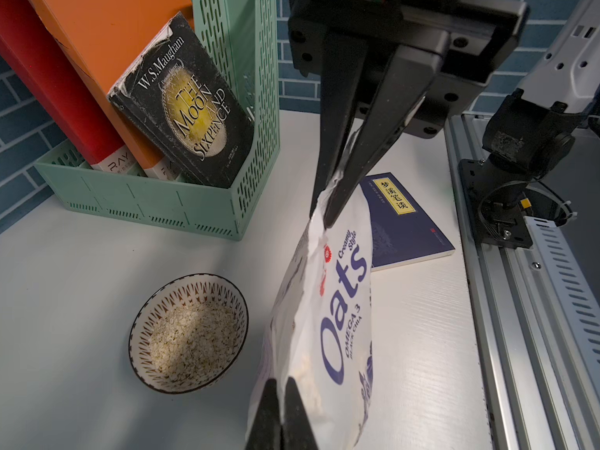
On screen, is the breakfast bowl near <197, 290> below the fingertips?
No.
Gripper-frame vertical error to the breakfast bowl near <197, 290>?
Move 3.8in down.
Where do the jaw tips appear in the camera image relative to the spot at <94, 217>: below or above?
The jaw tips appear below the spot at <94, 217> in the camera image.
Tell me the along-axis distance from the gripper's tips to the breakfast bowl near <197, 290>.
The breakfast bowl near <197, 290>: 6.7in.
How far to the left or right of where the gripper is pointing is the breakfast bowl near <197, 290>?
From here, 3.6in left.
